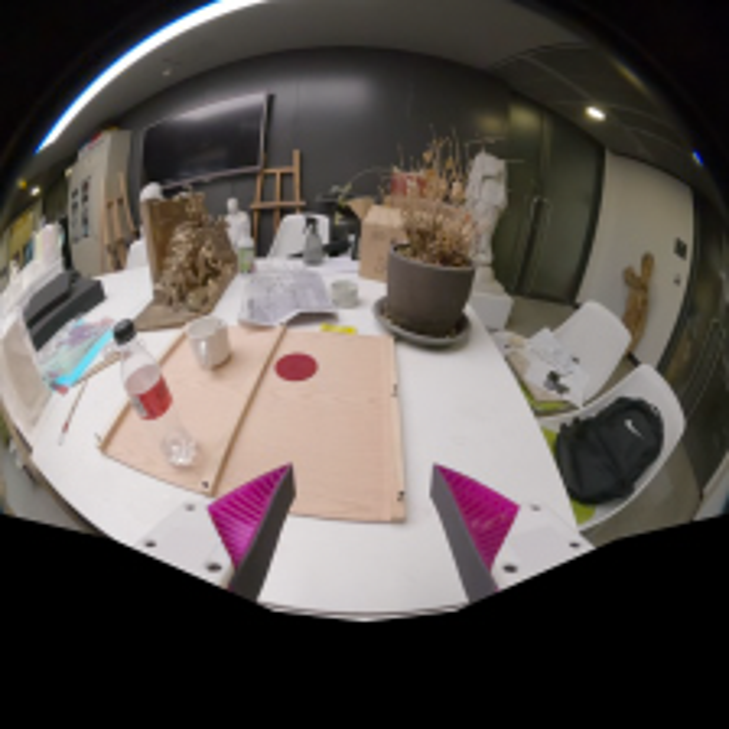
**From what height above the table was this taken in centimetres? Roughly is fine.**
It's 38 cm up.

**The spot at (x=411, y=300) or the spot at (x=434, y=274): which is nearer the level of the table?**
It's the spot at (x=411, y=300).

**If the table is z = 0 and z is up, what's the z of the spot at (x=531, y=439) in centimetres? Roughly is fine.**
Its height is 0 cm.

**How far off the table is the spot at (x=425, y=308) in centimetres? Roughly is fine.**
It's 9 cm up.

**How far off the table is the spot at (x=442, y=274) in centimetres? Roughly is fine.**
It's 19 cm up.

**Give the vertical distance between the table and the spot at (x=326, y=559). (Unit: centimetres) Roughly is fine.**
It's 0 cm up.

